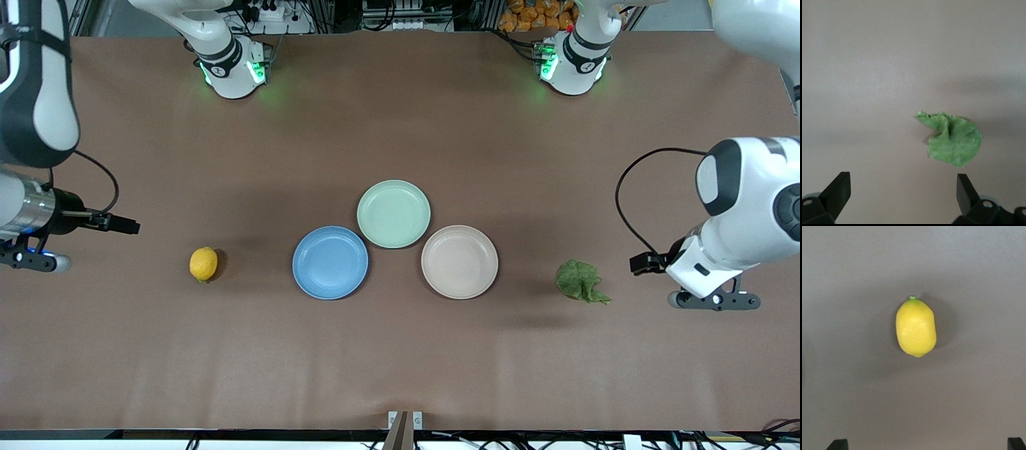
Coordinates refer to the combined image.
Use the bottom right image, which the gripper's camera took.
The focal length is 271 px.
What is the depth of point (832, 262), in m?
0.414
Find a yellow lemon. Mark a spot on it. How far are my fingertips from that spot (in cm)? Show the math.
Where the fingertips would meet: pixel (929, 442), depth ≈ 16.4 cm
Yellow lemon: pixel (916, 326), depth ≈ 39.1 cm
Forward = object depth - fingertip depth = 39.1 - 16.4 = 22.7 cm
Right of the fingertips ≈ -3.2 cm
Down from the fingertips ≈ -8.4 cm
Distance = √(forward² + right² + down²) = √(22.7² + (-3.2)² + (-8.4)²) = 24.4 cm
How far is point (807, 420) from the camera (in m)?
0.501
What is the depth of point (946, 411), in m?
0.493
